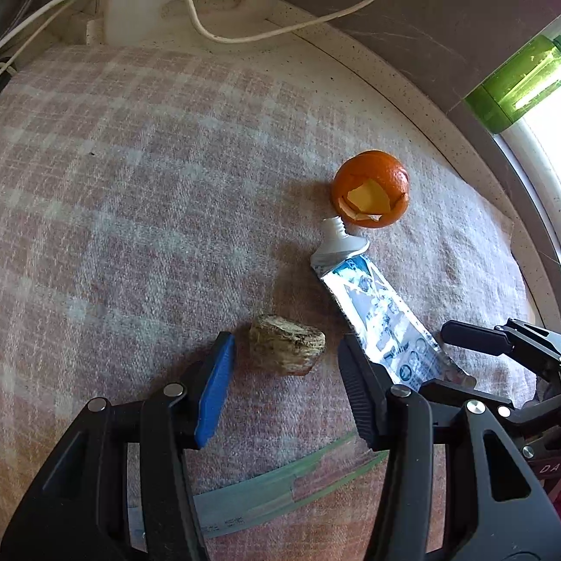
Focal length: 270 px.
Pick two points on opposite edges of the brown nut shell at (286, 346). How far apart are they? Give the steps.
Real size ≈ 3.3 cm
Edge pixels: (248, 336), (320, 356)
Size in pixels = √((320 - 248)² + (356 - 336)²) = 75 px
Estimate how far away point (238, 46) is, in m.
0.22
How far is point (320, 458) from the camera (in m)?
0.12
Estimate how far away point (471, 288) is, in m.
0.20
